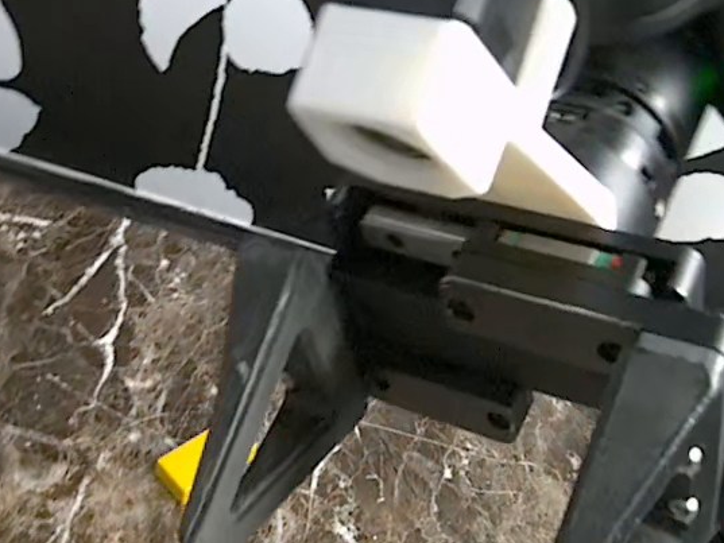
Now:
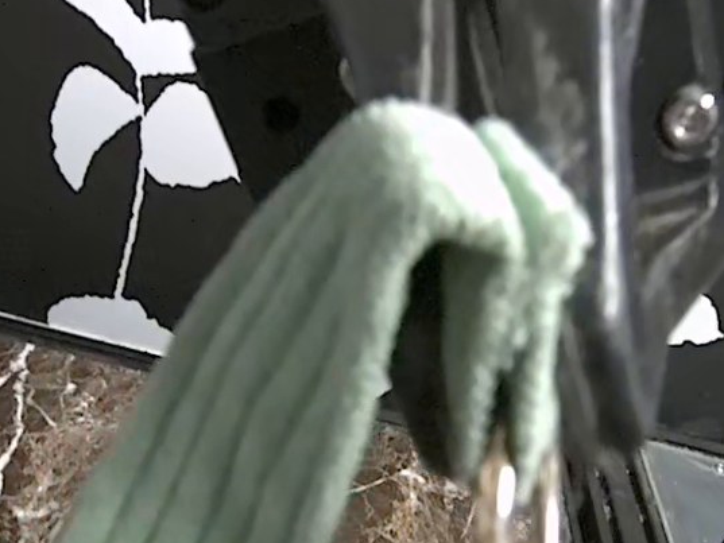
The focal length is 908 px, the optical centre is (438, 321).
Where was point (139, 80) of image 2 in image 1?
out of view
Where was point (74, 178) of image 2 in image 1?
[160, 60]
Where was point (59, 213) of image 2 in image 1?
[147, 91]
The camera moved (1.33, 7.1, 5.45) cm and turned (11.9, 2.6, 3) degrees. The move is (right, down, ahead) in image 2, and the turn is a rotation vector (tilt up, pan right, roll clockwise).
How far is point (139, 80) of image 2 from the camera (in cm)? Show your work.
In image 1: out of view, so can't triangulate
Depth by eye ≈ 65.7 cm
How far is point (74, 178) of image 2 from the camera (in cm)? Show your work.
In image 1: (160, 60)
Lens distortion: small, but non-square pixels can throw off triangulation
Depth by eye ≈ 69.2 cm
